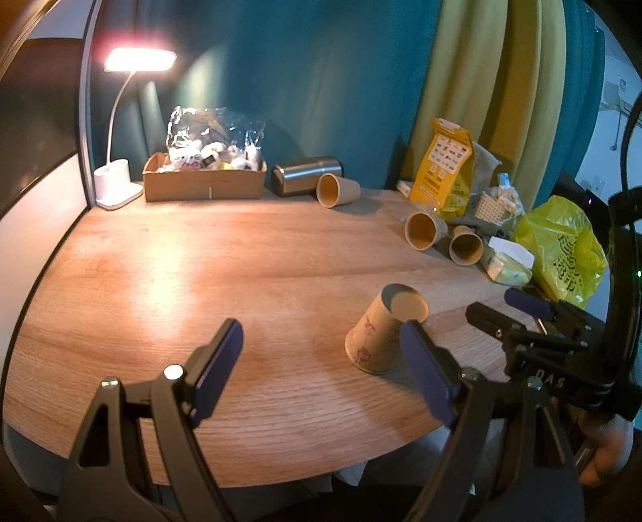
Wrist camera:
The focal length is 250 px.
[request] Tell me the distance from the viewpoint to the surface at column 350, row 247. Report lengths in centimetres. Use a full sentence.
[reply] The range from the camera to the surface at column 350, row 247 is 42.9 centimetres.
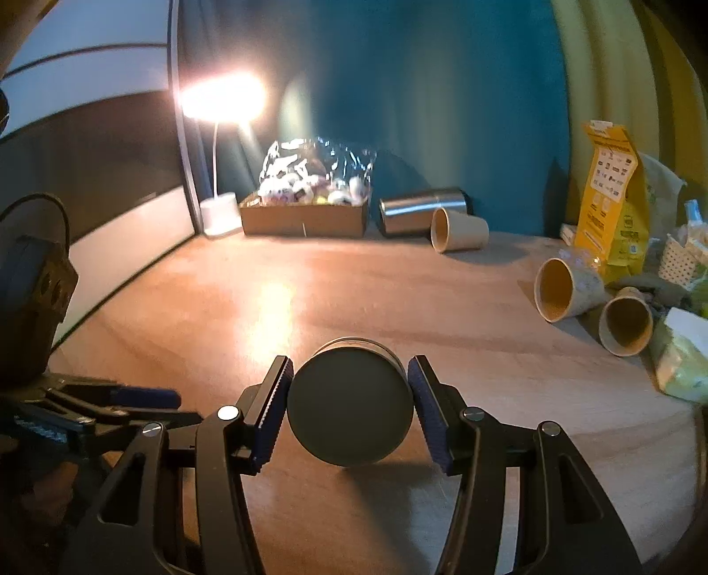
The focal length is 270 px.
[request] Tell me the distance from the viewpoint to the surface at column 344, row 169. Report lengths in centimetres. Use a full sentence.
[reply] The range from the camera to the surface at column 344, row 169 is 51.1 centimetres.
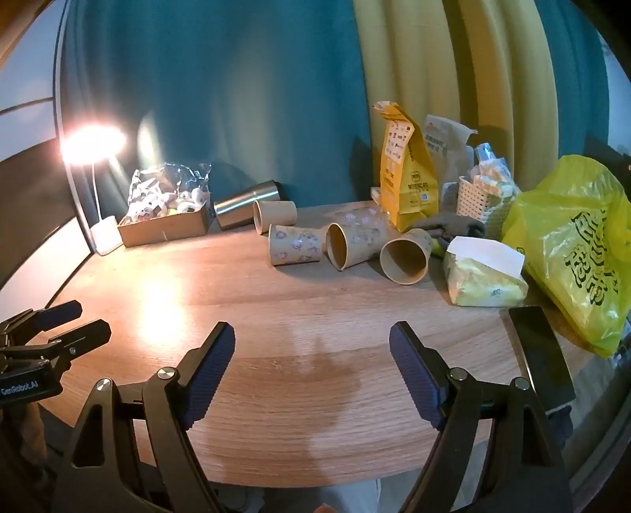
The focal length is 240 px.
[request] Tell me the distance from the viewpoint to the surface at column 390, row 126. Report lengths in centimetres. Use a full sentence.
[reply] The range from the camera to the surface at column 390, row 126 is 47.2 centimetres.
